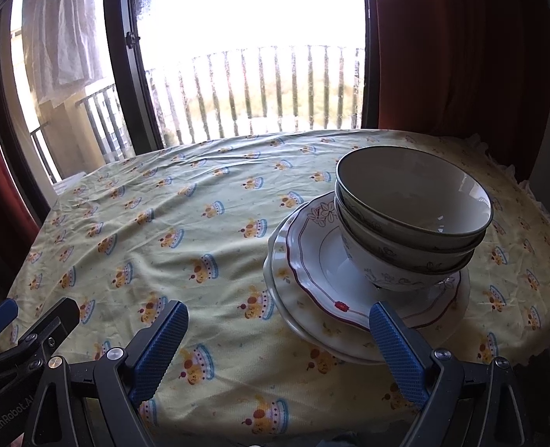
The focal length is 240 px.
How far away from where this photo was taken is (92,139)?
6.337ft

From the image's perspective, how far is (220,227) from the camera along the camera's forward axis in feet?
1.056

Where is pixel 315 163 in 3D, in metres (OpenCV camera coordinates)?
(0.078, -0.116, 0.447)

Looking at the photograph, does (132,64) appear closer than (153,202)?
No

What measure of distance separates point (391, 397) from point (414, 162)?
0.210 m

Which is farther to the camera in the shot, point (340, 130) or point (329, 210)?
point (340, 130)

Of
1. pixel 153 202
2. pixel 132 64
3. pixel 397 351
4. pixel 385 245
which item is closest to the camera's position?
pixel 397 351

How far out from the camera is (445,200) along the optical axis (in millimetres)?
171

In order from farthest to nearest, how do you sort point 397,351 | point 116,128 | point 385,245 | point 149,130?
1. point 116,128
2. point 149,130
3. point 385,245
4. point 397,351

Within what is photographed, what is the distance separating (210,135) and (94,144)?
2201mm

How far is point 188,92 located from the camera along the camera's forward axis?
2.196ft

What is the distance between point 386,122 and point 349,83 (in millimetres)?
195

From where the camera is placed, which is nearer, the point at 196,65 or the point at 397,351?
the point at 397,351

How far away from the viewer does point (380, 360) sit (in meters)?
0.141

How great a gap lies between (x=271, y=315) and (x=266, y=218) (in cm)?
14.8

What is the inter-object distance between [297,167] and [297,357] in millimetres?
332

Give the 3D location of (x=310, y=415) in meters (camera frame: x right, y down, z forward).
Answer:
(0.028, 0.151, 0.144)

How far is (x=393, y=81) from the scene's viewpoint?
1.664 ft

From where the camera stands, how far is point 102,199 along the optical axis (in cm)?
42.0

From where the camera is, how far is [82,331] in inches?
7.89

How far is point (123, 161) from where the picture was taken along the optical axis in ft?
1.866

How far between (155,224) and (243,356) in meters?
0.242

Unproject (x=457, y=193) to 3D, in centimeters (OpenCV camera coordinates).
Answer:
(15.6, -2.8, 16.1)
